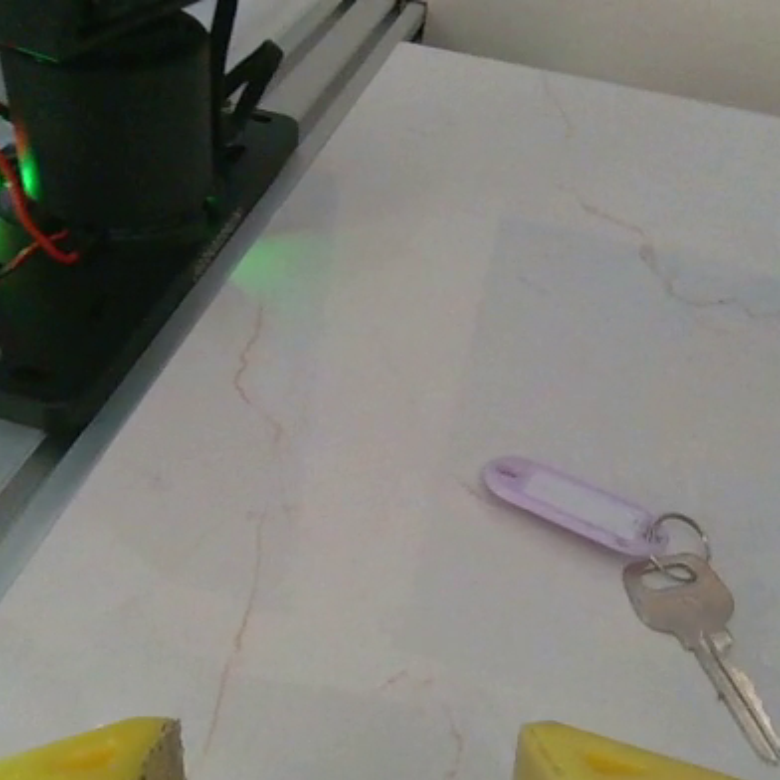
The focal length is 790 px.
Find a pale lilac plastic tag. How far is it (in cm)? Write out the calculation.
Location: (562, 498)
Edges: (485, 466), (665, 546)
Size in pixels = √((665 − 485)² + (546 − 466)²) = 197 px
True size ≈ 5.0 cm
Distance from the camera = focal length × true size / size in pixels = 790 × 5.0 / 197 = 20.1 cm
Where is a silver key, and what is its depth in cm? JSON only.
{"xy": [693, 605], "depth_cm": 18.9}
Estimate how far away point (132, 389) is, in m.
0.228
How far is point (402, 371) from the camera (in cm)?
24.2
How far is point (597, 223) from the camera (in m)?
0.315
